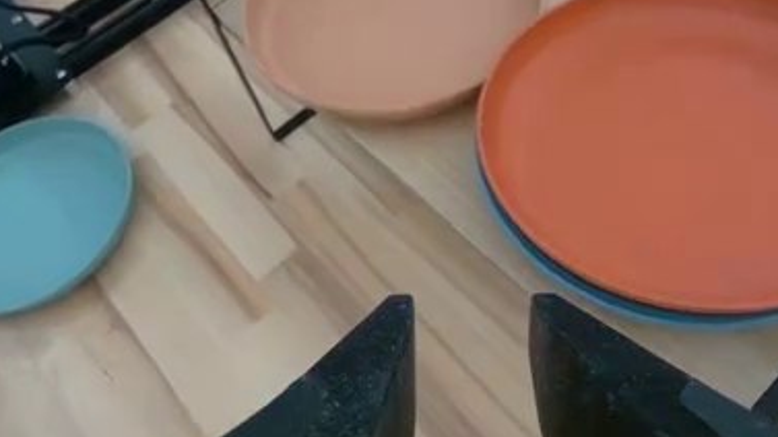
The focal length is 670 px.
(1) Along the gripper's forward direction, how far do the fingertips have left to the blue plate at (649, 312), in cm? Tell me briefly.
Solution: 14.9 centimeters along the approach axis.
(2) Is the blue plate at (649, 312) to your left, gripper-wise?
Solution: No
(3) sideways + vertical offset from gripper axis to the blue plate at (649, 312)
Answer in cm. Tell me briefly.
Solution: The gripper should go 8.6 centimeters right and 8.4 centimeters down.
